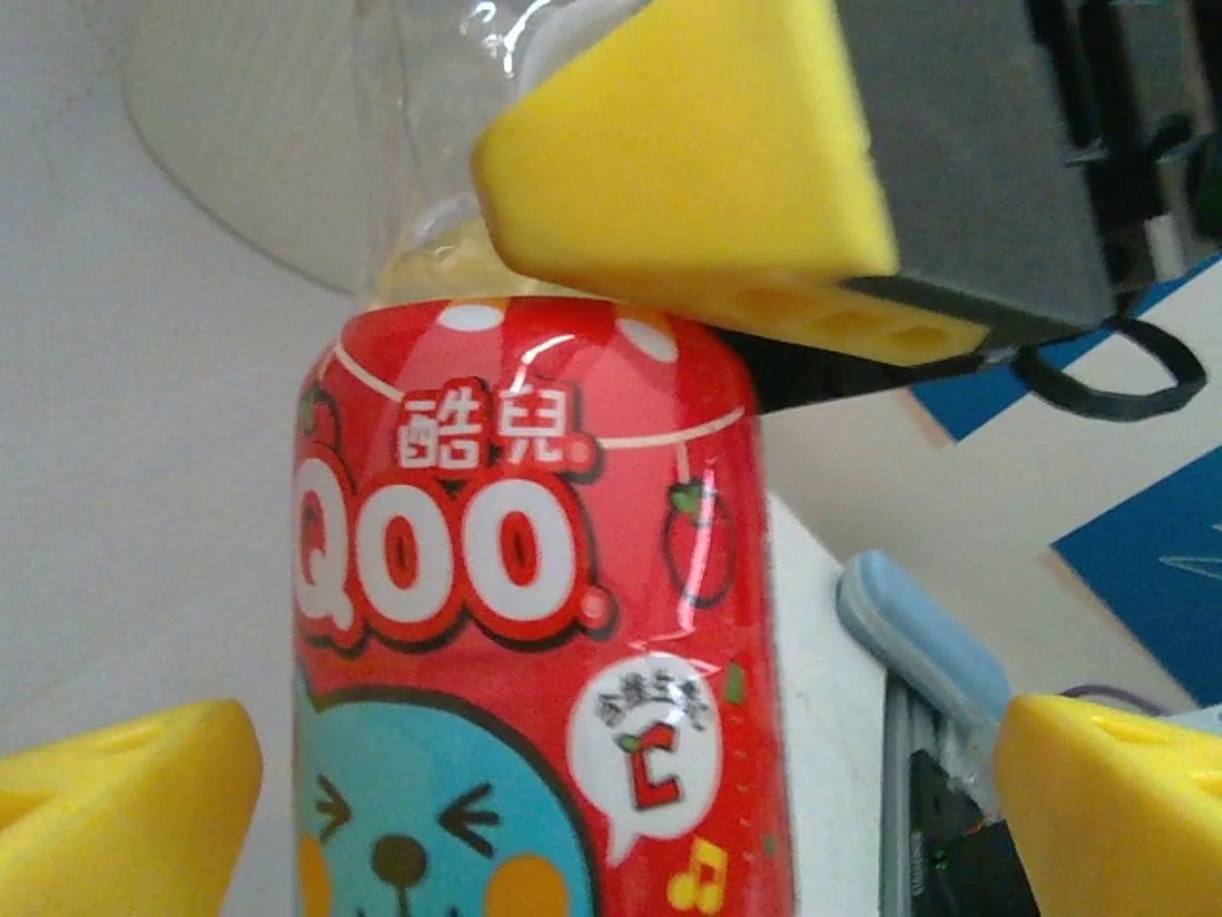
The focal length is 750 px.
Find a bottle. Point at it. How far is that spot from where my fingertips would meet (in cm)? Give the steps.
Where the fingertips would meet: pixel (624, 737), depth ~ 9.4 cm
Bottle: pixel (537, 698), depth ~ 6.6 cm
Forward = object depth - fingertip depth = 6.6 - 9.4 = -2.8 cm
Right of the fingertips ~ -0.8 cm
Down from the fingertips ~ -1.4 cm
Total distance = sqrt(forward**2 + right**2 + down**2) = sqrt((-2.8)**2 + (-0.8)**2 + (-1.4)**2) = 3.2 cm
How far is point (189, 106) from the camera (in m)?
0.351
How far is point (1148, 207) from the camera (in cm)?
9.9
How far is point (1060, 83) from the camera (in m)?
0.089
